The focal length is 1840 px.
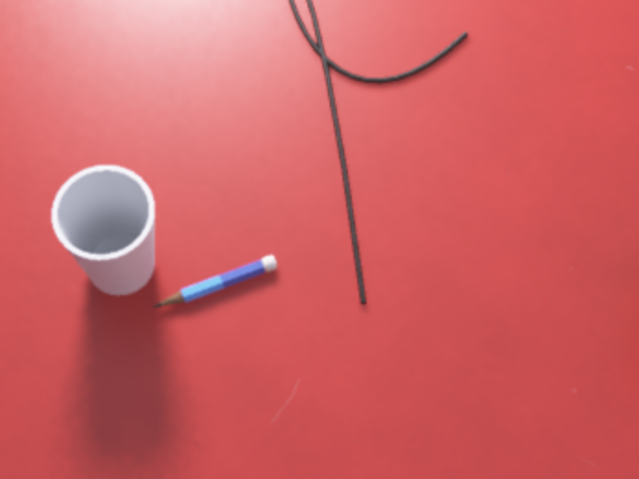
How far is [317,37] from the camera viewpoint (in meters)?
1.330

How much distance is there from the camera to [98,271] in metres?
1.206

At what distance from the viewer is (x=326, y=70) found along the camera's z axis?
1319 millimetres

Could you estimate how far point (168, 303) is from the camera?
49.24 inches

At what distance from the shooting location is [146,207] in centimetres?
121.1

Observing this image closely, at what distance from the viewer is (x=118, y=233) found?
1.272 metres

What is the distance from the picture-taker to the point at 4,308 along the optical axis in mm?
1260

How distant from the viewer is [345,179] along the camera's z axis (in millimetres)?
1285

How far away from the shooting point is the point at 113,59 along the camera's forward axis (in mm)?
1334
